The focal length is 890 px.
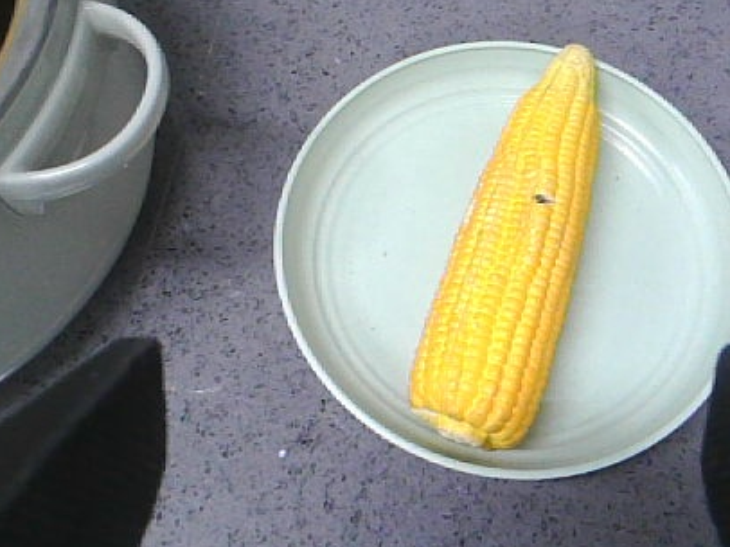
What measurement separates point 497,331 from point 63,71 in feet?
0.559

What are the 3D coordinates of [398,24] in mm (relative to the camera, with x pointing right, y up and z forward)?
(16, 126, 444)

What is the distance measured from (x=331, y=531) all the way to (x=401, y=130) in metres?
0.170

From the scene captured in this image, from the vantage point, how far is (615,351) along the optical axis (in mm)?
363

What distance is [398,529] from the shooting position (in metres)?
0.350

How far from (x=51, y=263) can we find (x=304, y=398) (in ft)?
0.361

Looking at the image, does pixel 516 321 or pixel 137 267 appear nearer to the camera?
pixel 516 321

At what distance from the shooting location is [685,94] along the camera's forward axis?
42.2 cm

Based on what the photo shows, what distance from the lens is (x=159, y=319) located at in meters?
0.387

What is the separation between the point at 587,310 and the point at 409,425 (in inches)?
3.56

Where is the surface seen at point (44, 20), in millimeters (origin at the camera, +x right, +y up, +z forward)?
(-99, 79, 283)

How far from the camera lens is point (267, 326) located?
384 millimetres

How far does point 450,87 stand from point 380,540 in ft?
0.639

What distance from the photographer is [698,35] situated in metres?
0.436

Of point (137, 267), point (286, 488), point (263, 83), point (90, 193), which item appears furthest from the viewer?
point (263, 83)

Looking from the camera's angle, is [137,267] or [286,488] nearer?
[286,488]

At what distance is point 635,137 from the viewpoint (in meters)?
0.392

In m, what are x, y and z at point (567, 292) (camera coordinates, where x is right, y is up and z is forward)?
(0.078, -0.008, 0.342)

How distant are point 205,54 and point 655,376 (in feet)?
0.847

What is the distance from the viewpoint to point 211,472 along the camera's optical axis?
0.362 metres

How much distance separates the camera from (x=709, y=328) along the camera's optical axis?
0.351m

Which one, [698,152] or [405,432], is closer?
[405,432]

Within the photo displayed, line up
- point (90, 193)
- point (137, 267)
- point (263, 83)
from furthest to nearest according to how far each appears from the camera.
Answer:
point (263, 83)
point (137, 267)
point (90, 193)
